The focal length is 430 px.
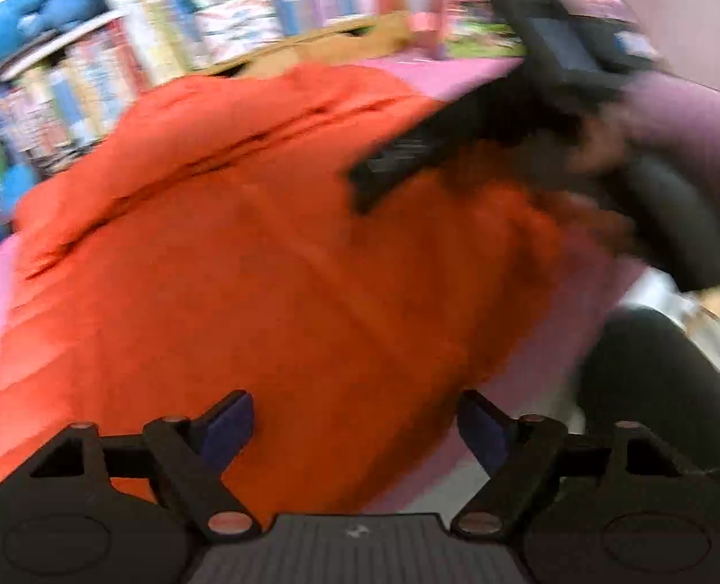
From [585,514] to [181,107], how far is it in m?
0.63

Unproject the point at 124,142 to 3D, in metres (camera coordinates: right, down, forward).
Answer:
(-0.239, -0.153, 0.369)

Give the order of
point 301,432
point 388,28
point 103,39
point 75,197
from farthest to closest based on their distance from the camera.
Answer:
point 388,28
point 103,39
point 75,197
point 301,432

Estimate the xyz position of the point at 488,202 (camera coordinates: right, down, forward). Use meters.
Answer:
(0.073, -0.051, 0.232)

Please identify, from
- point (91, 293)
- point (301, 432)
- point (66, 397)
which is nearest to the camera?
point (301, 432)

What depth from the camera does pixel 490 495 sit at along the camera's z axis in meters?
0.07

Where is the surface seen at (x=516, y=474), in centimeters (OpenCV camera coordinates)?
(3.0, 3.5, 7.3)

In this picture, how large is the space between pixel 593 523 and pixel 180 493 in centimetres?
7.1

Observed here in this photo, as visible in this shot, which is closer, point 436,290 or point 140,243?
point 436,290

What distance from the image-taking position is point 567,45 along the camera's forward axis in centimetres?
12.5

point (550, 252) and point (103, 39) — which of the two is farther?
point (103, 39)

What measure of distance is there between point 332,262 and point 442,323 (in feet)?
0.23

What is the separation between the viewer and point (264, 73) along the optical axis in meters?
0.61

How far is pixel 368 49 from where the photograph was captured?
67.7 centimetres

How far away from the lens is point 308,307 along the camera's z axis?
0.20 metres

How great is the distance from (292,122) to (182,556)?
37.3 cm

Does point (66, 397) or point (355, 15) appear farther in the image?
point (355, 15)

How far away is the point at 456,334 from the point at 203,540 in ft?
0.46

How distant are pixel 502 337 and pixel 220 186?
245mm

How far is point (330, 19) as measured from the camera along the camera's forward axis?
0.65 meters

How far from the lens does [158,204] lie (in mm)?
316

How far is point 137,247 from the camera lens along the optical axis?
0.910ft

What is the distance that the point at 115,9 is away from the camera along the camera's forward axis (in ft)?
1.56
